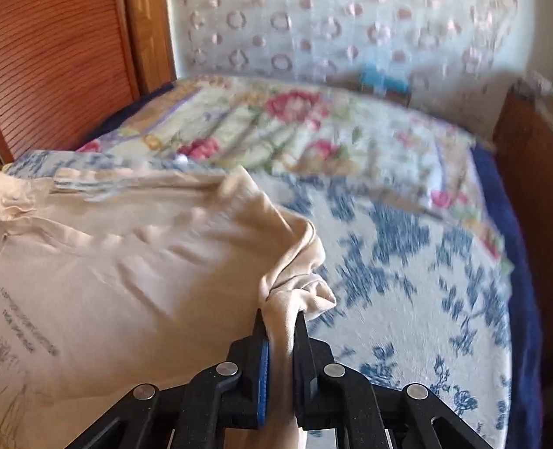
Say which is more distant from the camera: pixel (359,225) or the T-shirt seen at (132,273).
Looks like pixel (359,225).
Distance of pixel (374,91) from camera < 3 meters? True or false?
true
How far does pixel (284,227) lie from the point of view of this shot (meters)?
About 0.161 meters from the camera.
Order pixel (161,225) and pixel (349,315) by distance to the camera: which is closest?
Pixel (349,315) is the nearer one.
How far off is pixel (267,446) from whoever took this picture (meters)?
That's 0.074 meters.
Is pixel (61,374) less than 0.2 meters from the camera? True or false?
true
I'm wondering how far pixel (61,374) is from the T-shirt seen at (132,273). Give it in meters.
approx 0.082 meters
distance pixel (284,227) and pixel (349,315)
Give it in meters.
Close to 0.064 meters.
